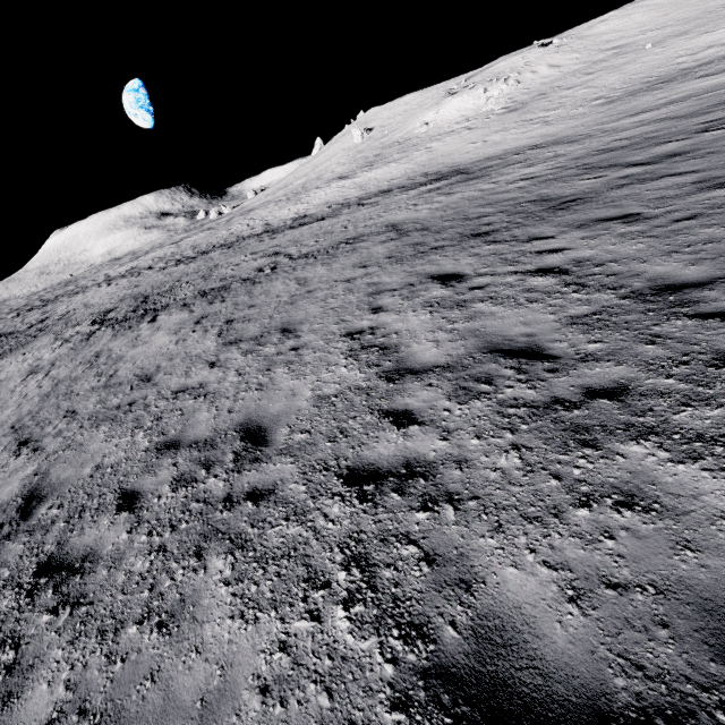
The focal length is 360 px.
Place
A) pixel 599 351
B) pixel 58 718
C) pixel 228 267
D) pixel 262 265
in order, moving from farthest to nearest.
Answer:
pixel 228 267
pixel 262 265
pixel 599 351
pixel 58 718

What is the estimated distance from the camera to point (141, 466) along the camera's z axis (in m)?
5.96

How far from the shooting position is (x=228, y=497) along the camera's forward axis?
453cm

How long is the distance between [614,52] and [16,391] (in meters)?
57.1

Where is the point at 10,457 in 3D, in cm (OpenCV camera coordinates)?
(-789, 212, 813)

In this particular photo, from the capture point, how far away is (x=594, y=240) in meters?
7.70

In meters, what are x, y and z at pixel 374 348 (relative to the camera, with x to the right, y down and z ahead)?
(0.22, -0.27, 6.80)

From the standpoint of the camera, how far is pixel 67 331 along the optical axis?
20969mm

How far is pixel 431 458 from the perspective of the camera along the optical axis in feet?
13.0

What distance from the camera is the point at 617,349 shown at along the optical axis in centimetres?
449

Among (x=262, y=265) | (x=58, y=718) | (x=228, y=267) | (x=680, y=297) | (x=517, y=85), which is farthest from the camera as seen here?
(x=517, y=85)

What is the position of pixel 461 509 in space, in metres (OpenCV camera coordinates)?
(0.90, 1.33, 3.29)

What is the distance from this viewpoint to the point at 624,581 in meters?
2.41

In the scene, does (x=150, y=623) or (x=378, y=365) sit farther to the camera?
(x=378, y=365)

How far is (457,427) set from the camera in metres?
4.25

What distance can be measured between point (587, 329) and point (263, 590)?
16.8 ft

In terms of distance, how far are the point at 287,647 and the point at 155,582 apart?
6.06 ft

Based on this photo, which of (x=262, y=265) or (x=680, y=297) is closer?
(x=680, y=297)

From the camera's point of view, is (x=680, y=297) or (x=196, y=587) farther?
(x=680, y=297)

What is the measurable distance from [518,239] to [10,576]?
37.3 feet

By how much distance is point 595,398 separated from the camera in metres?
3.91

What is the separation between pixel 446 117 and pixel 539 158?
32585 mm

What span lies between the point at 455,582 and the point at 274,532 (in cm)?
193
